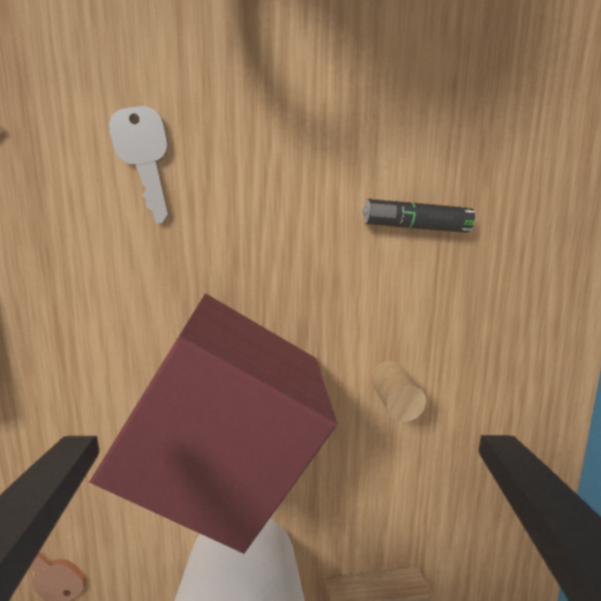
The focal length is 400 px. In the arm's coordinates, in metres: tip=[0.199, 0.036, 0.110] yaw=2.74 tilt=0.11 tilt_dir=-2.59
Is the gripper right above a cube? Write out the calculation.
Cube: at (220, 428)
Going straight down, the gripper lands at: (277, 329)
Gap right in the image ≈ -0.020 m
Gap up in the image ≈ -0.013 m
Image right, in the arm's axes = (cos(yaw), sin(yaw)) = (cos(2.74), sin(2.74)) = (-0.920, 0.391)
Image up, in the arm's axes = (-sin(yaw), cos(yaw)) = (-0.391, -0.920)
Move = gap right × image right + gap up × image up = -0.020 × (-0.920, 0.391) + (-0.013) × (-0.391, -0.920) = (0.023, 0.004) m
Goal = tip + move = (0.199, 0.036) + (0.023, 0.004) = (0.222, 0.040) m
Distance to move = √(0.023² + 0.004²) = 0.023 m
Lined up (within 0.02 m)? 0.023 ≥ 0.02, so no
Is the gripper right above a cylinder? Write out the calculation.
Cylinder: at (398, 391)
Going straight down, the gripper lands at: (277, 329)
Gap right in the image ≈ 0.049 m
Gap up in the image ≈ -0.020 m
Image right, in the arm's axes = (cos(yaw), sin(yaw)) = (cos(2.74), sin(2.74)) = (-0.920, 0.391)
Image up, in the arm's axes = (-sin(yaw), cos(yaw)) = (-0.391, -0.920)
Move = gap right × image right + gap up × image up = 0.049 × (-0.920, 0.391) + (-0.020) × (-0.391, -0.920) = (-0.037, 0.038) m
Goal = tip + move = (0.199, 0.036) + (-0.037, 0.038) = (0.162, 0.074) m
Distance to move = √((-0.037)² + 0.038²) = 0.053 m
Lined up (within 0.02 m)? 0.053 ≥ 0.02, so no
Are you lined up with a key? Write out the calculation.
Key: at (143, 151)
Going straight down, the gripper lands at: (277, 329)
Gap right in the image ≈ -0.051 m
Gap up in the image ≈ 0.074 m
Image right, in the arm's axes = (cos(yaw), sin(yaw)) = (cos(2.74), sin(2.74)) = (-0.920, 0.391)
Image up, in the arm's axes = (-sin(yaw), cos(yaw)) = (-0.391, -0.920)
Move = gap right × image right + gap up × image up = -0.051 × (-0.920, 0.391) + 0.074 × (-0.391, -0.920) = (0.018, -0.088) m
Goal = tip + move = (0.199, 0.036) + (0.018, -0.088) = (0.217, -0.052) m
Distance to move = √(0.018² + (-0.088)²) = 0.090 m
Lined up (within 0.02 m)? 0.090 ≥ 0.02, so no
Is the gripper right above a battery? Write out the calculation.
Battery: at (418, 216)
Going straight down, the gripper lands at: (277, 329)
Gap right in the image ≈ 0.056 m
Gap up in the image ≈ 0.050 m
Image right, in the arm's axes = (cos(yaw), sin(yaw)) = (cos(2.74), sin(2.74)) = (-0.920, 0.391)
Image up, in the arm's axes = (-sin(yaw), cos(yaw)) = (-0.391, -0.920)
Move = gap right × image right + gap up × image up = 0.056 × (-0.920, 0.391) + 0.050 × (-0.391, -0.920) = (-0.071, -0.024) m
Goal = tip + move = (0.199, 0.036) + (-0.071, -0.024) = (0.128, 0.012) m
Distance to move = √((-0.071)² + (-0.024)²) = 0.075 m
Lined up (within 0.02 m)? 0.075 ≥ 0.02, so no
